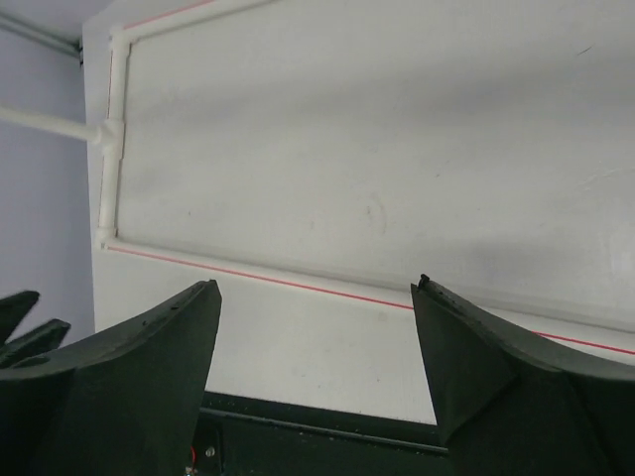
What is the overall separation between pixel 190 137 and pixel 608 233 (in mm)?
545

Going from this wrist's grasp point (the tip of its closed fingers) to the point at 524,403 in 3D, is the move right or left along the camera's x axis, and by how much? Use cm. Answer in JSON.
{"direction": "right", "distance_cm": 3.8}

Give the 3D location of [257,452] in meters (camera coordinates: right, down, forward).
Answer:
(-0.083, 0.284, 0.522)

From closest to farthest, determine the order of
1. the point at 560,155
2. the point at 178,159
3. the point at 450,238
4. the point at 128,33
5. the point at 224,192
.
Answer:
the point at 560,155 < the point at 450,238 < the point at 224,192 < the point at 178,159 < the point at 128,33

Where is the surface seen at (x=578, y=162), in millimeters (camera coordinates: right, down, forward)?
(228, -71, 335)

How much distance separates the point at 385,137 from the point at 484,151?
0.107 meters

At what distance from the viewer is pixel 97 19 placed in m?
0.743

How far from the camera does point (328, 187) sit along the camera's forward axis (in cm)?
46.9

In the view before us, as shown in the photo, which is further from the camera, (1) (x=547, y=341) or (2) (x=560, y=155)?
(2) (x=560, y=155)

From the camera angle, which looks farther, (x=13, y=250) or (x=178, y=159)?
(x=13, y=250)

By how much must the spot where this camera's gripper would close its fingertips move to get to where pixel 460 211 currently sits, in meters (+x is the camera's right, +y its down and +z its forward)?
(0.144, -0.049, 0.238)

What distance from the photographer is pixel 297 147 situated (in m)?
0.493

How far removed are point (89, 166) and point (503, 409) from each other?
856 mm

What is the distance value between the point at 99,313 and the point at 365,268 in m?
0.565

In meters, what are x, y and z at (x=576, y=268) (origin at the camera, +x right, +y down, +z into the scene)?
(0.226, 0.022, 0.336)

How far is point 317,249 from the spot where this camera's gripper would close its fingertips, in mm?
328

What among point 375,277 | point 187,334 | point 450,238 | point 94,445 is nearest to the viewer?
point 94,445

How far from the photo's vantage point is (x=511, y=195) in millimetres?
363

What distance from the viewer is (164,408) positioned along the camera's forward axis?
0.097m

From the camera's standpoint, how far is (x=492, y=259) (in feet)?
1.219

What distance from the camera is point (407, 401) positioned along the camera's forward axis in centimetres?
41.6

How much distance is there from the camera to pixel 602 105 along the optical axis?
1.072ft

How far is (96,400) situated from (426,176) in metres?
0.384

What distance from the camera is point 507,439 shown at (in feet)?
0.245

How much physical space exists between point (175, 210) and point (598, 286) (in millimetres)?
559

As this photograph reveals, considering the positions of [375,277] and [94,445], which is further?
[375,277]

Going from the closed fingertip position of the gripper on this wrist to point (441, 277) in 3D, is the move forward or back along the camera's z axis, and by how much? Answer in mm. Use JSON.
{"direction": "forward", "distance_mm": 248}
